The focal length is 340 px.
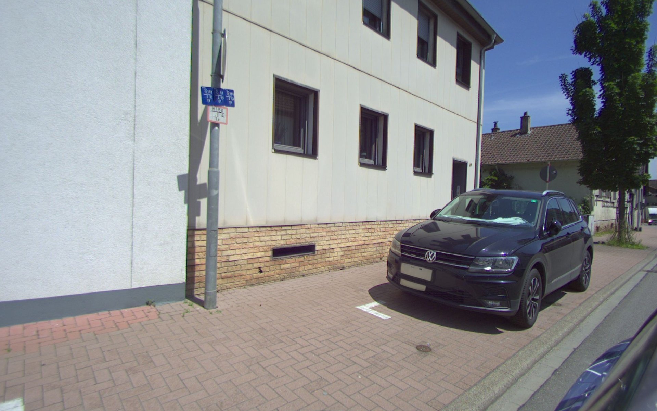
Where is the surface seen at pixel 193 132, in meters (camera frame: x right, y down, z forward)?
(-1.67, -0.84, 4.34)

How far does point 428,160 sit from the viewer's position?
885 centimetres

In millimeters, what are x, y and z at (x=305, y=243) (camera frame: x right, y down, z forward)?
(-313, 681, 5731)

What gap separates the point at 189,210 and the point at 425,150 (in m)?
6.42

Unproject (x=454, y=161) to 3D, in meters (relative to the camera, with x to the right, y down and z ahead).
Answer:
(4.01, -1.18, 10.44)

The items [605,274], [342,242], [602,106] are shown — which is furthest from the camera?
[602,106]

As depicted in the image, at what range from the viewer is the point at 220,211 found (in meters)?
4.65

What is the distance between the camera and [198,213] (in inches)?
175

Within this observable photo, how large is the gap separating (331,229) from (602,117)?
41.6 feet

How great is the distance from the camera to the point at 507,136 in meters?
23.3

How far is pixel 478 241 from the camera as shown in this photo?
3913 mm

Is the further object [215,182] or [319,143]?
[319,143]

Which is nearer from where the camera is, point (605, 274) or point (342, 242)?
point (342, 242)

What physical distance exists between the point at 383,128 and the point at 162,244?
5.03 metres

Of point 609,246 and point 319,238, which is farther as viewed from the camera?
point 609,246

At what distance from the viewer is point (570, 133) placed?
66.7 ft

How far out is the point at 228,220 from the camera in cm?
473

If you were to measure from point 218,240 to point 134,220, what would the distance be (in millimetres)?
1073

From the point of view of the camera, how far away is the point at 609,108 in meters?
12.5

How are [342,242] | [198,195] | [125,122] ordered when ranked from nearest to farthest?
[125,122]
[198,195]
[342,242]

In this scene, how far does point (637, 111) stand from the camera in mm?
11887

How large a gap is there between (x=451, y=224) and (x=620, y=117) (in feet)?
40.1

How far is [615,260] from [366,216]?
7.42 m
